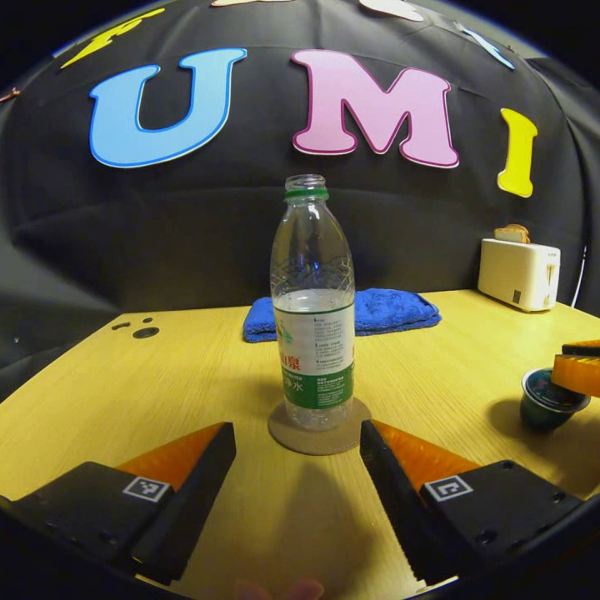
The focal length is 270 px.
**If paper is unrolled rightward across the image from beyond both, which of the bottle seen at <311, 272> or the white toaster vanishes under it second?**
The white toaster.

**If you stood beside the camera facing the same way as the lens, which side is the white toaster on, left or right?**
Right.

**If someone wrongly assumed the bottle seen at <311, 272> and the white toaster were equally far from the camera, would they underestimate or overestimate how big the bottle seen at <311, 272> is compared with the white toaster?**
Overestimate.

